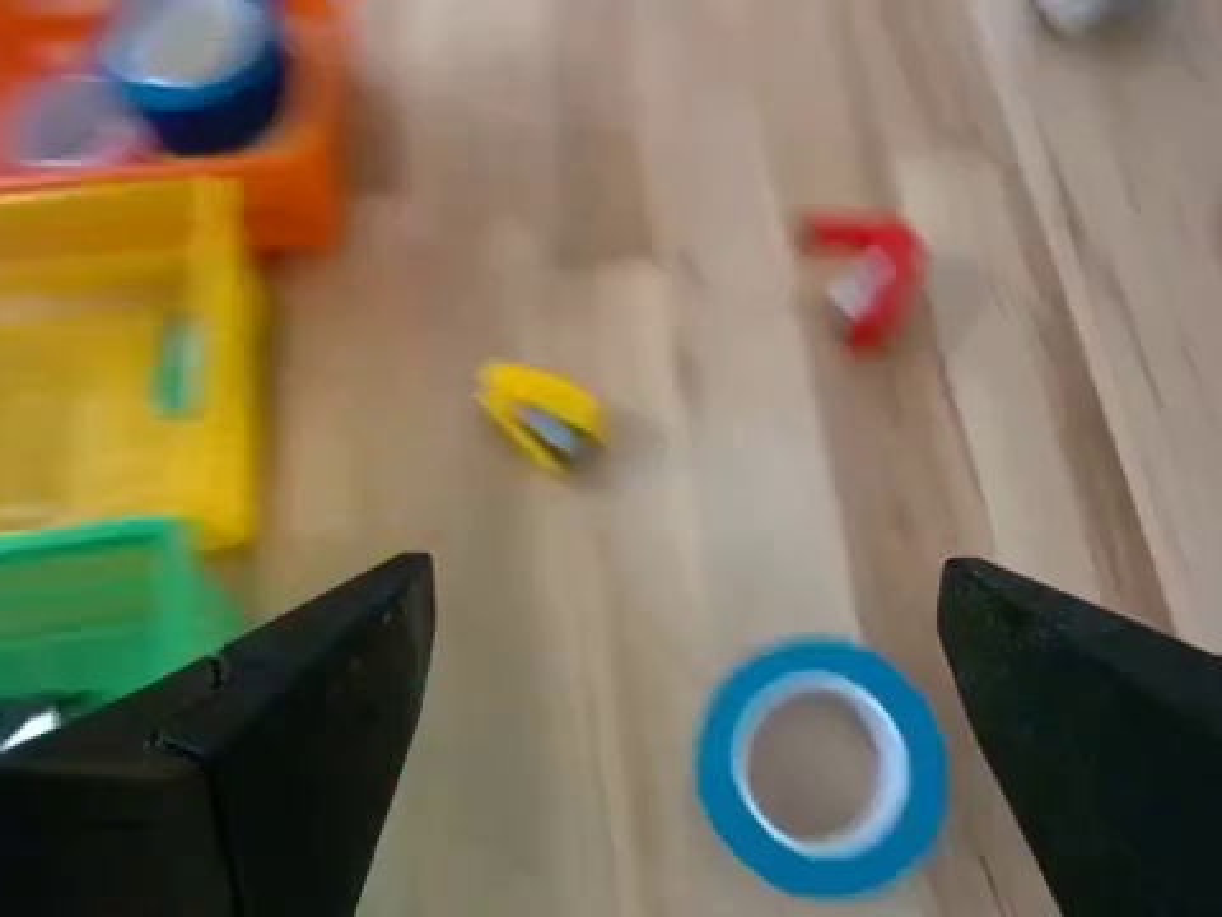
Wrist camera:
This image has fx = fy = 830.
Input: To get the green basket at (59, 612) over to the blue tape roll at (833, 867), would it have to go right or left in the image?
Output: right
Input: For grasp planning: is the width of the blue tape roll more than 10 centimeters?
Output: Nope
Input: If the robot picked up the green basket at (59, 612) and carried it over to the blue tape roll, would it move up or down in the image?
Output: down
